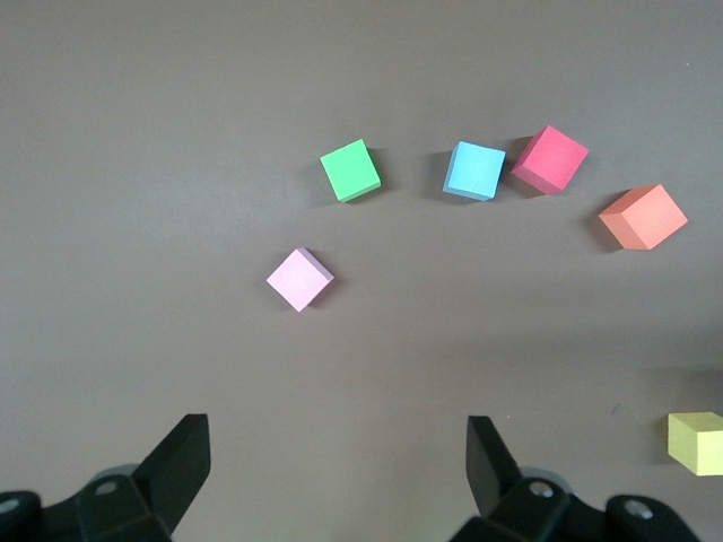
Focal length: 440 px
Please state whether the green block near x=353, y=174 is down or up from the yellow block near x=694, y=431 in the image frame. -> Up.
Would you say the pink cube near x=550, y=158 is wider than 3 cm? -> Yes.
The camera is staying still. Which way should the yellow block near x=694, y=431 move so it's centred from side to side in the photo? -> Left.
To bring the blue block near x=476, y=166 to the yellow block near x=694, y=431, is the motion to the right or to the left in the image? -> Right.
